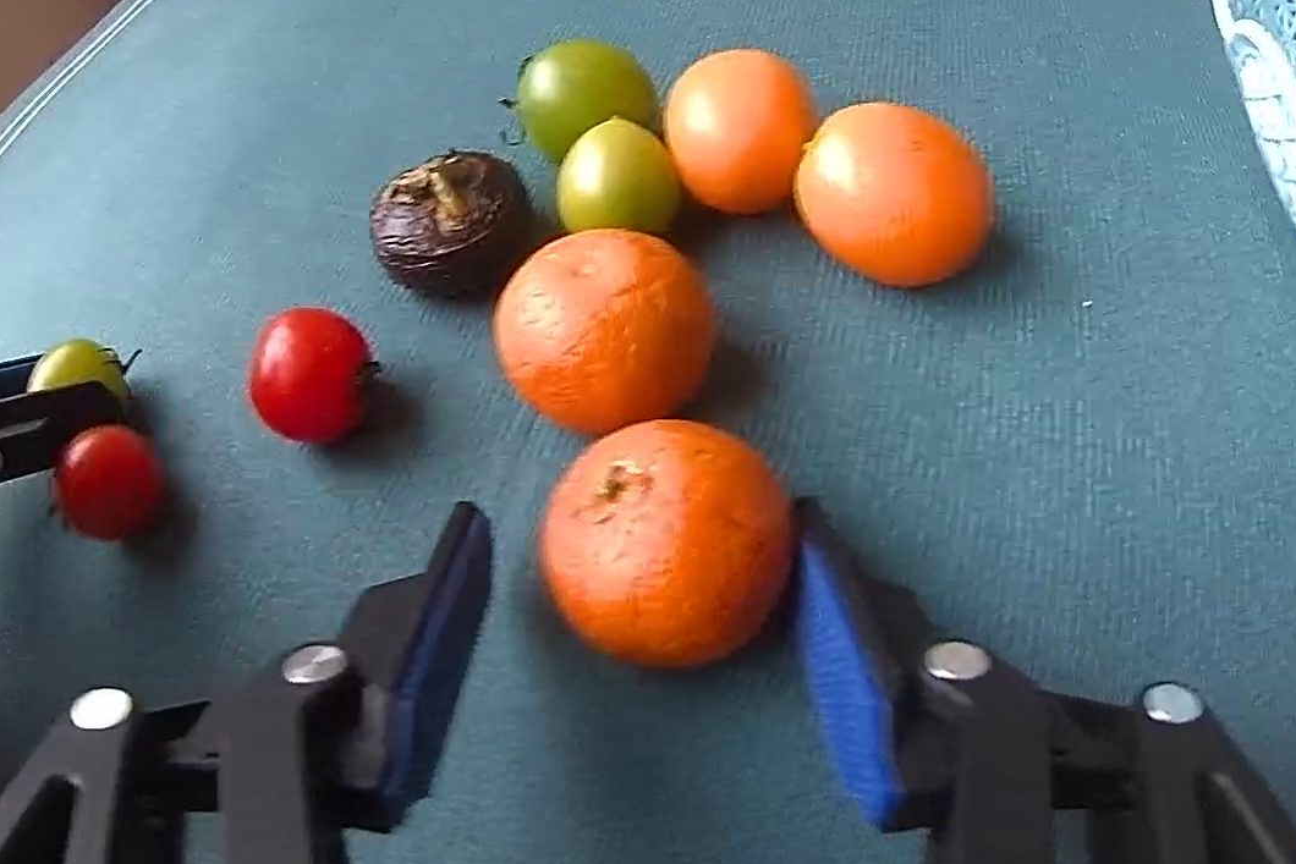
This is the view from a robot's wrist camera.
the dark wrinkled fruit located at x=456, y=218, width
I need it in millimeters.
38

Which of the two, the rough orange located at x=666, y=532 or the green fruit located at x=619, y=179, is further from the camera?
green fruit

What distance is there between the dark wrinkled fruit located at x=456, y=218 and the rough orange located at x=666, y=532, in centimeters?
9.3

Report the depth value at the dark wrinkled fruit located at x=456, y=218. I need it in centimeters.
16.4

